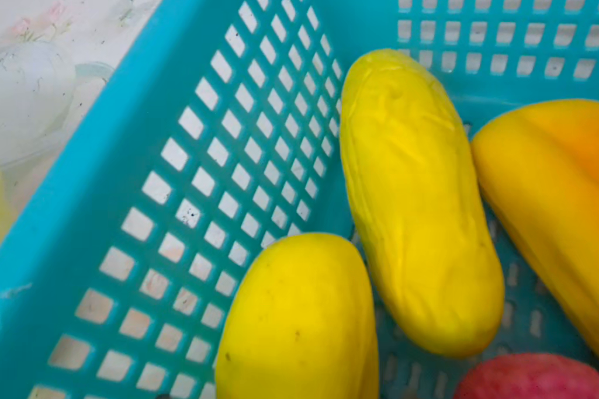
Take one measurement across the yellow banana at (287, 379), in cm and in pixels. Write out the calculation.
Physical size ≈ 4.5 cm
Opposite edges: (216, 383), (378, 375)
Size in pixels = sqrt((378 - 216)^2 + (383 - 375)^2) = 162 px
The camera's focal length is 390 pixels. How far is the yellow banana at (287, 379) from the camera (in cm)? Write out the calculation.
Distance from the camera = focal length * physical size / size in pixels = 390 * 4.5 / 162 = 10.8 cm
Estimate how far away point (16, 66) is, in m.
0.34
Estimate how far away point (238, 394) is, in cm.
10.3
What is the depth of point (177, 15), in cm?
11.2
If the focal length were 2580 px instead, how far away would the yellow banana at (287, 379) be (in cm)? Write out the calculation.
Distance from the camera = focal length * physical size / size in pixels = 2580 * 4.5 / 162 = 71.7 cm
